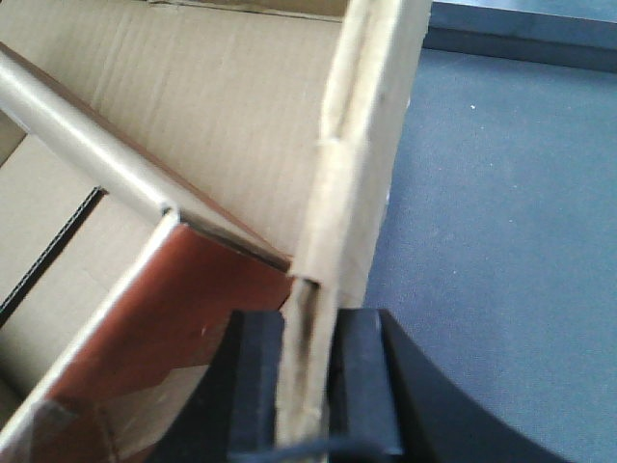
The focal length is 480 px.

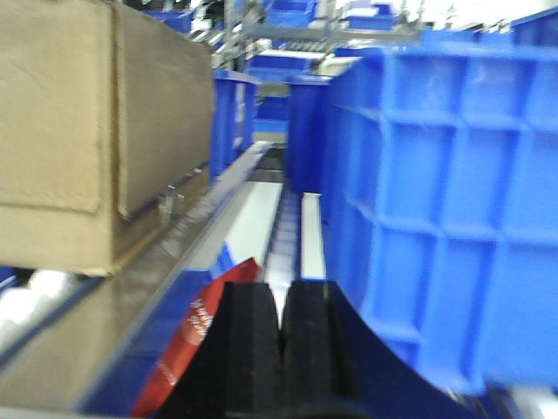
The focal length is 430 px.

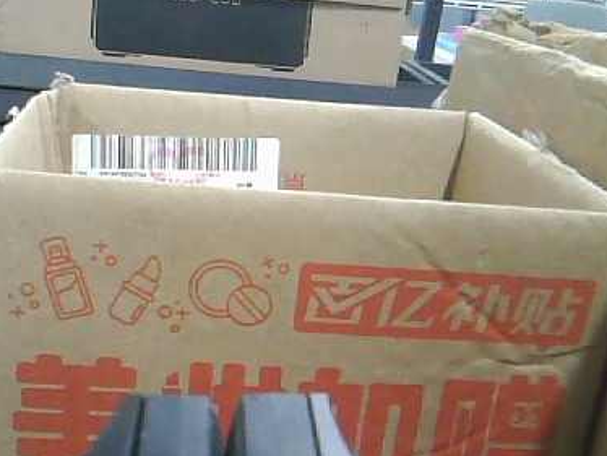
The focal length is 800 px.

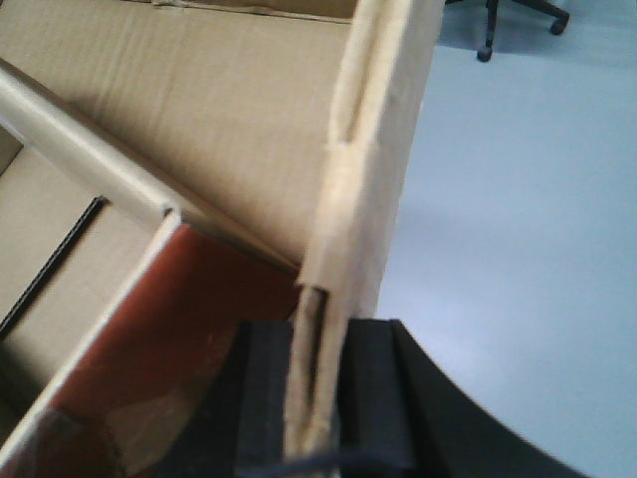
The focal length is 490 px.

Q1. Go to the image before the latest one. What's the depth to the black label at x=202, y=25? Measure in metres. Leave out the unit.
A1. 0.897

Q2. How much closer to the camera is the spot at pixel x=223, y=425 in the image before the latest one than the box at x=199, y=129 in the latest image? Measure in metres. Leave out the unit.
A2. 0.047

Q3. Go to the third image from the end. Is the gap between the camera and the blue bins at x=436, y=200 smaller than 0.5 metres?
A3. yes

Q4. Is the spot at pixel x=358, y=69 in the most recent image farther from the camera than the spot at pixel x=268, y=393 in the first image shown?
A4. yes

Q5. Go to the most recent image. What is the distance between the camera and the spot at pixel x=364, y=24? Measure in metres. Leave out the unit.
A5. 0.120

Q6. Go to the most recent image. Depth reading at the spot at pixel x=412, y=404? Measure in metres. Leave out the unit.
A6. 0.084

